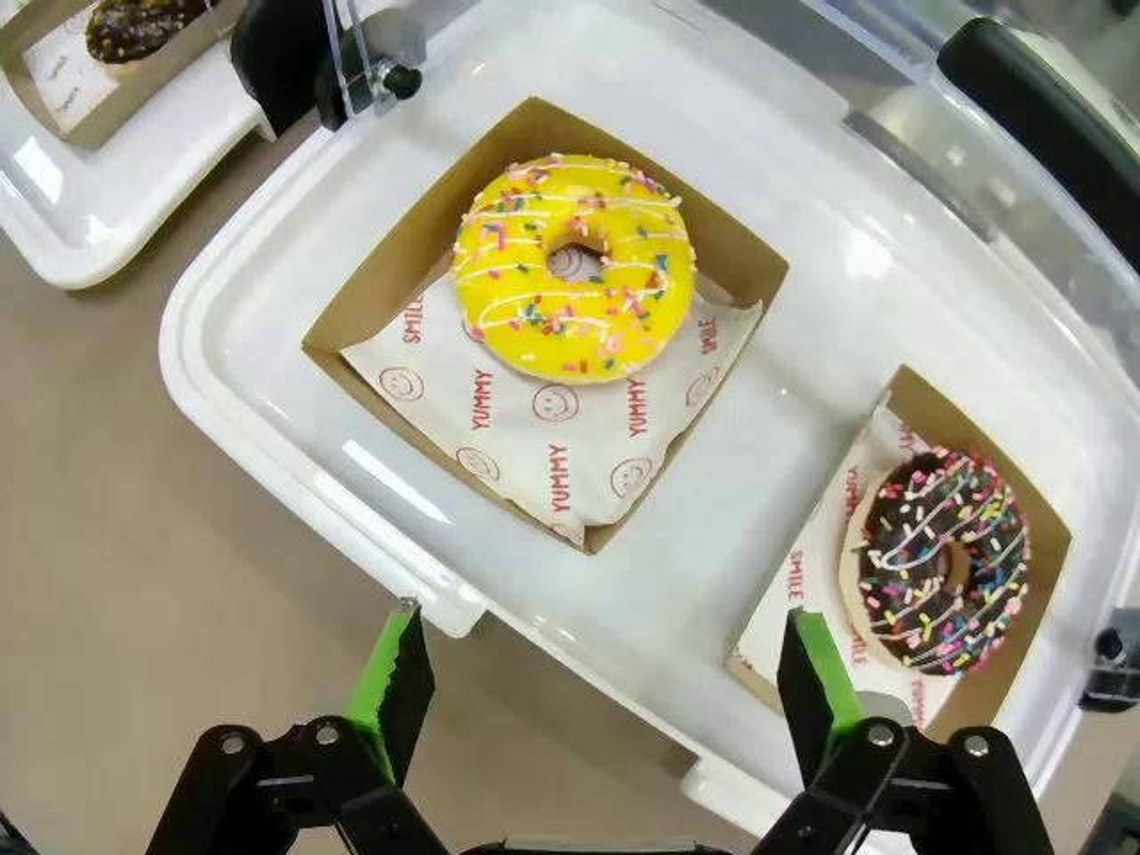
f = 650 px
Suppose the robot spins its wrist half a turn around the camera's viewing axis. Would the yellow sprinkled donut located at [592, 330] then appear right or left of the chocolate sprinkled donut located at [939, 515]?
Right.
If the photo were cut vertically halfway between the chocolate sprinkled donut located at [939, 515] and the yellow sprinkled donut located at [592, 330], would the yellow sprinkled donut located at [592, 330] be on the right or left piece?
Left.
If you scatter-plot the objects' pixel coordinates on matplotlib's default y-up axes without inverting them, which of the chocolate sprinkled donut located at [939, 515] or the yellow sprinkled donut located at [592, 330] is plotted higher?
The chocolate sprinkled donut.
